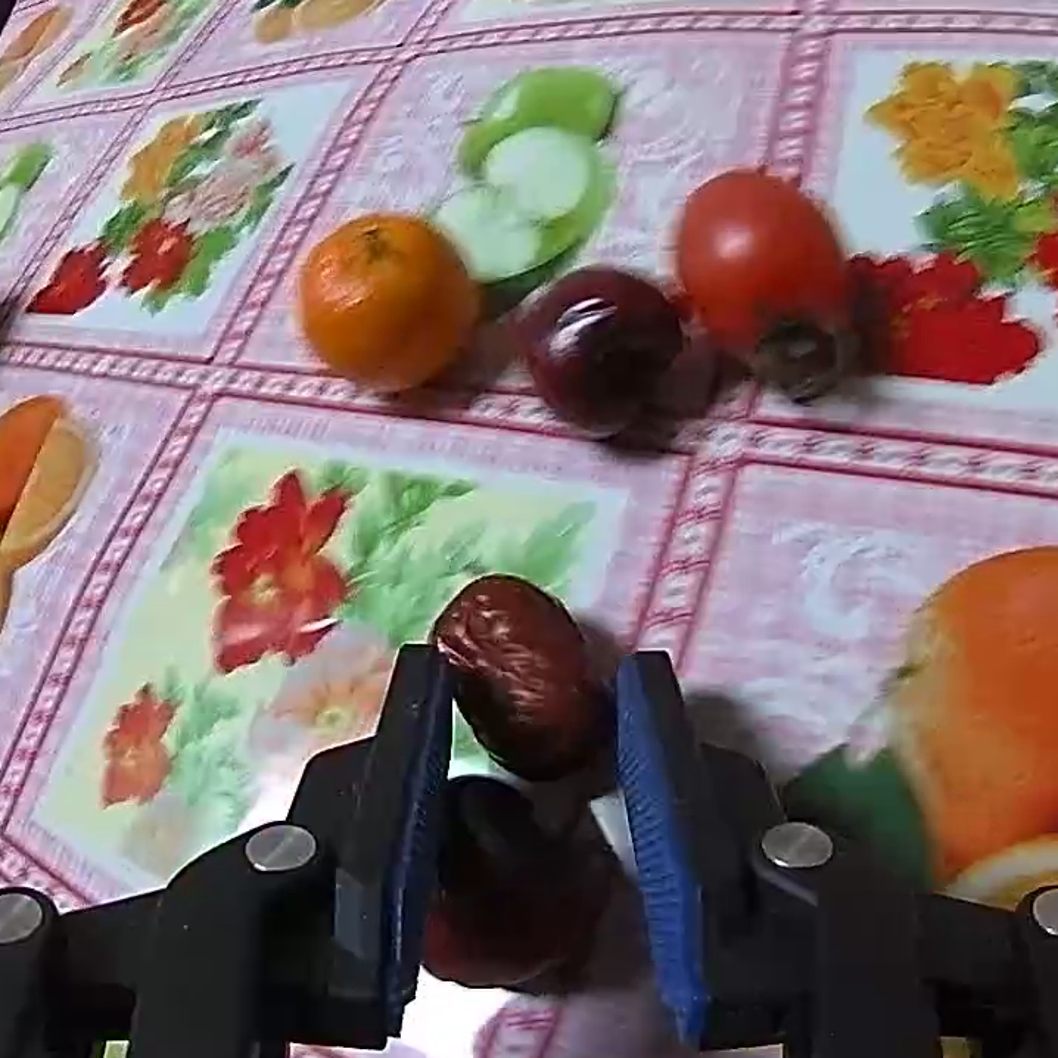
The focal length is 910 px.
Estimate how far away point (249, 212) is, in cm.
24.0
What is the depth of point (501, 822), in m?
0.106
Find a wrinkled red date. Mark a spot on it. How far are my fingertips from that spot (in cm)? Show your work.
Where the fingertips would meet: at (528, 693), depth ≈ 12.9 cm
Wrinkled red date: at (520, 675), depth ≈ 12.0 cm
Ahead = object depth - fingertip depth = 12.0 - 12.9 = -0.9 cm
Right of the fingertips ≈ -0.1 cm
Down from the fingertips ≈ -0.5 cm
Distance = √(ahead² + right² + down²) = √((-0.9)² + (-0.1)² + (-0.5)²) = 1.0 cm
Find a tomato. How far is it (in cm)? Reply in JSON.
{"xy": [764, 277], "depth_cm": 13.6}
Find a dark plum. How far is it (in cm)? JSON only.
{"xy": [498, 881], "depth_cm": 10.2}
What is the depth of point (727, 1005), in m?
0.064
